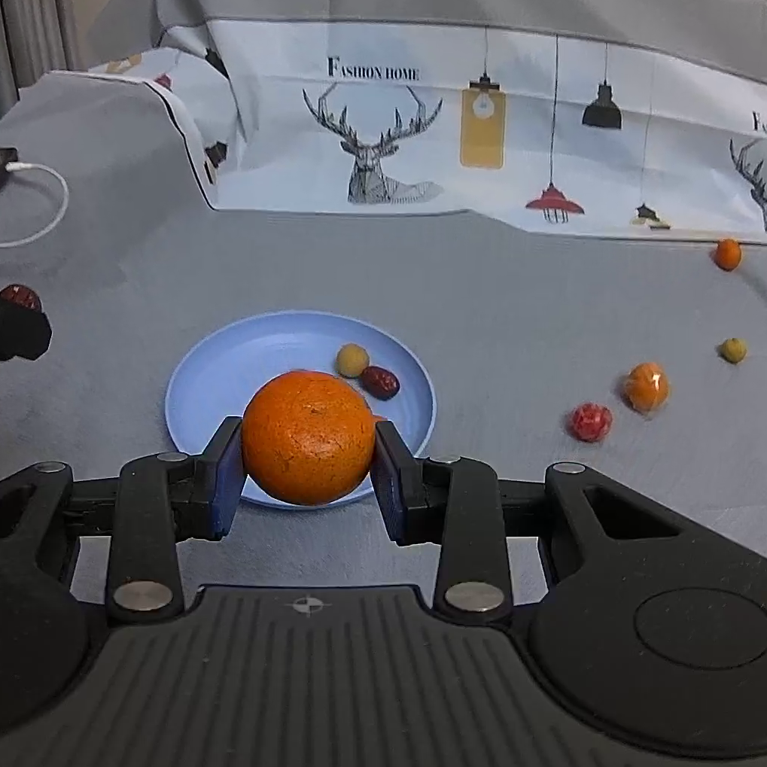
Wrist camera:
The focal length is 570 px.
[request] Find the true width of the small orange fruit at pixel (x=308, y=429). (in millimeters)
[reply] Somewhere near 31 mm.
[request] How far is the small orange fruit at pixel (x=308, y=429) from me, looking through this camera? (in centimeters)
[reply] Around 12.4 cm.
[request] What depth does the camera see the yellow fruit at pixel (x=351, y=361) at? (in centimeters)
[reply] 44.7 cm.
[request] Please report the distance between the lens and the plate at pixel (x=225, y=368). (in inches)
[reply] It's roughly 17.7 in from the lens.
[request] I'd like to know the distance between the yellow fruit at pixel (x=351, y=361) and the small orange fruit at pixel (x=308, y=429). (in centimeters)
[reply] approx 32.4 cm
